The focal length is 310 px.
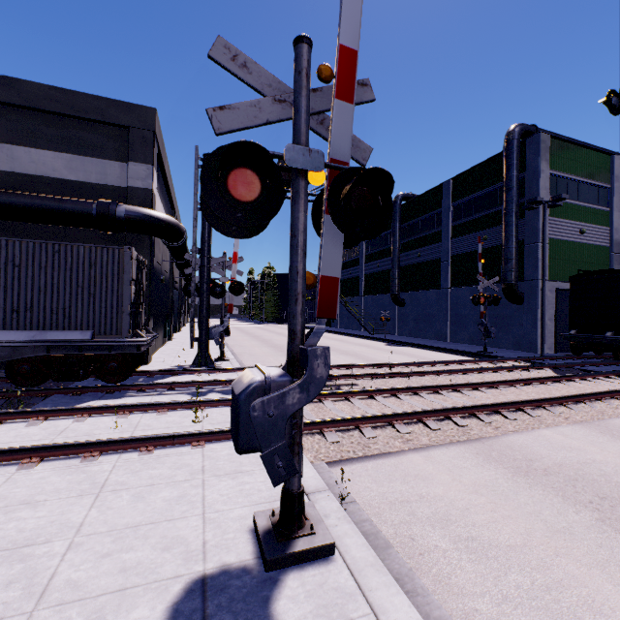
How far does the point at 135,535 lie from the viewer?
3.22 meters

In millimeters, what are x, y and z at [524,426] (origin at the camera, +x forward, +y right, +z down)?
(7258, 5024, 2733)

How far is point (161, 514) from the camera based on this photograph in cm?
355

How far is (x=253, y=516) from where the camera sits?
3.43 meters

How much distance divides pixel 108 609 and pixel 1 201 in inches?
529

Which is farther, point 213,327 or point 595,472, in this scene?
point 213,327

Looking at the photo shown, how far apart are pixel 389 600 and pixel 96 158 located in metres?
16.3

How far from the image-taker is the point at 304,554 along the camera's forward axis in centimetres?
291

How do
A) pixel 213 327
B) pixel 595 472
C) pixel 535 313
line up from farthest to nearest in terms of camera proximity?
1. pixel 535 313
2. pixel 213 327
3. pixel 595 472

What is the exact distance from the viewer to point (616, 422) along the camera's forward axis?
7883 mm

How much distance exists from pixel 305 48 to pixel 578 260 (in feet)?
90.1

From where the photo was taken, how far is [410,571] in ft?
10.1

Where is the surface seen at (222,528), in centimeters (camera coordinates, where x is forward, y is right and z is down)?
(335, -95, 236)

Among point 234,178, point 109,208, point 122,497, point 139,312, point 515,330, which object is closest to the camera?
point 234,178

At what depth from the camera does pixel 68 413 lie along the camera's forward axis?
21.7 feet

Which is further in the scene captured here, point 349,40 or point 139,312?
point 139,312

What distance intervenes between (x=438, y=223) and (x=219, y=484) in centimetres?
3132

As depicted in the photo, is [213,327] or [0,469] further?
[213,327]

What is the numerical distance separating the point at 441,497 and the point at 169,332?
2120 centimetres

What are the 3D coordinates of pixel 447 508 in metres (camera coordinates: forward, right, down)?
(4.22, 1.87, 2.70)

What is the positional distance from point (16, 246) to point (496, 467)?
12022 mm

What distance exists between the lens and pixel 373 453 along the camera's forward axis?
565cm

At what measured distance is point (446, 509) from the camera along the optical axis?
13.8 feet
